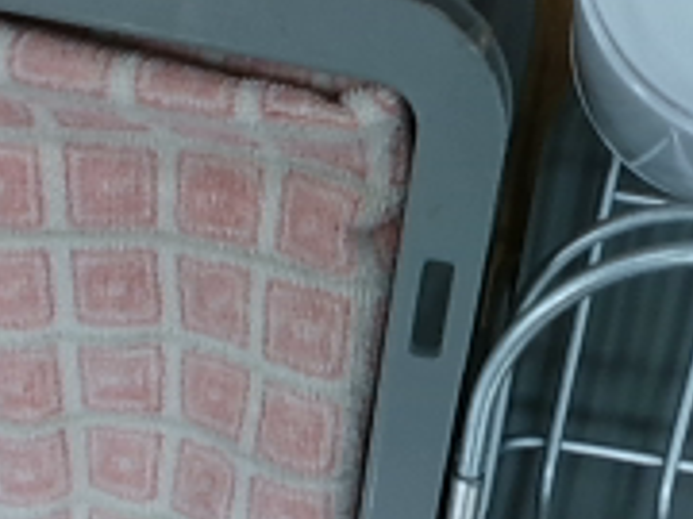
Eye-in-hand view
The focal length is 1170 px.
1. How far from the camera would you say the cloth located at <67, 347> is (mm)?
Roughly 261 millimetres.
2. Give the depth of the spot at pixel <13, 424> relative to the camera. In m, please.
Roughly 0.271 metres.
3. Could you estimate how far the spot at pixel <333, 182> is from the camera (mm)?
Roughly 230 millimetres.
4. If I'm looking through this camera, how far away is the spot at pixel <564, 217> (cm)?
Roughly 30.4 centimetres.
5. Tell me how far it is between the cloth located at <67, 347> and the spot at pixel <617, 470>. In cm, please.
Roughly 15.6 centimetres.
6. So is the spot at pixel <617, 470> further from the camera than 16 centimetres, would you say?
Yes.
